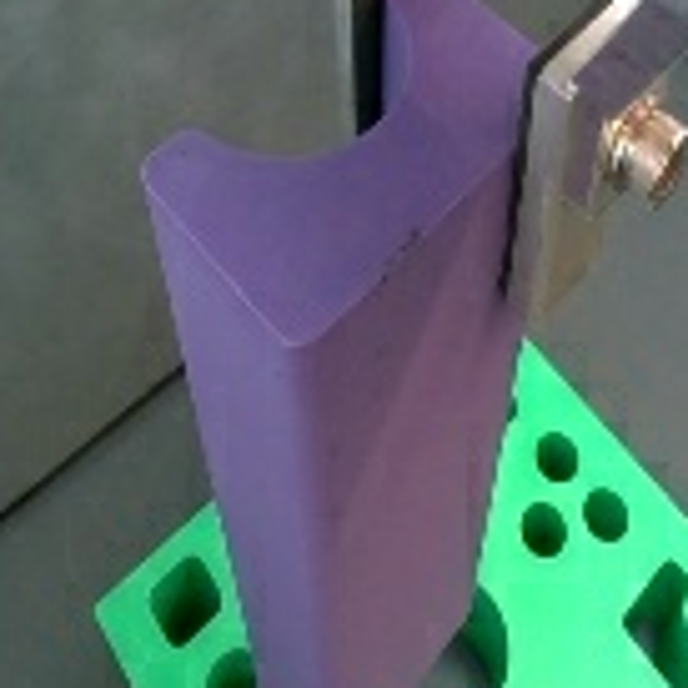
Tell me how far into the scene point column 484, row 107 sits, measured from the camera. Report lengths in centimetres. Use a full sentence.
Point column 484, row 107 has a depth from the camera of 13.6 cm.
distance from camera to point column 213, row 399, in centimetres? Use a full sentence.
From the viewpoint of this photo, point column 213, row 399 is 14.8 cm away.
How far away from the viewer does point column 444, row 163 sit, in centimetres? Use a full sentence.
Seen from the camera, point column 444, row 163 lies at a depth of 13.2 cm.
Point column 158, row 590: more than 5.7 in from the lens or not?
Yes.
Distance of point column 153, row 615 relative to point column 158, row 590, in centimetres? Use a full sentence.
The Euclidean distance from point column 158, row 590 to point column 153, row 615 measures 0.9 cm.
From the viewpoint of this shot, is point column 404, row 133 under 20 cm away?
Yes.
